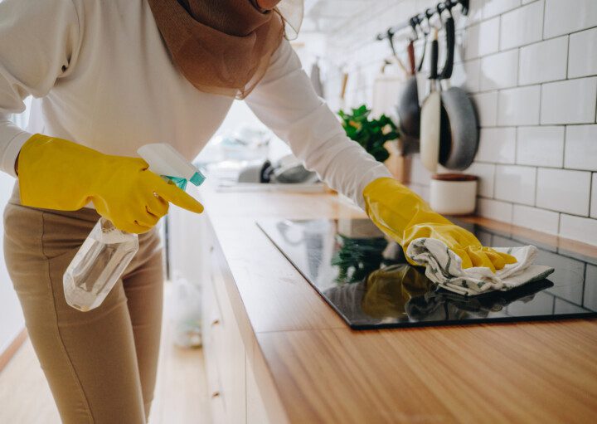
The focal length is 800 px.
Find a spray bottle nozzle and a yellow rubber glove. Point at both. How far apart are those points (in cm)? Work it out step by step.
Spray bottle nozzle: at (171, 164), depth ≈ 111.2 cm
Yellow rubber glove: at (95, 184), depth ≈ 111.8 cm
Gap across the image ≈ 10.9 cm
Depth gap = 111.8 - 111.2 = 0.6 cm
Straight-line distance = √(gap across the image² + depth gap²) = √(10.9² + 0.6²) = 10.9 cm
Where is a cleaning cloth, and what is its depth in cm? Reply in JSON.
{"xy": [476, 275], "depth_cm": 115.8}
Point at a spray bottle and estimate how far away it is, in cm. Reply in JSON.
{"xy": [115, 241], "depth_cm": 127.6}
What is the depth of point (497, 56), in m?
1.76
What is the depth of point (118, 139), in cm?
129.6
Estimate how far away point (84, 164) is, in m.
1.13
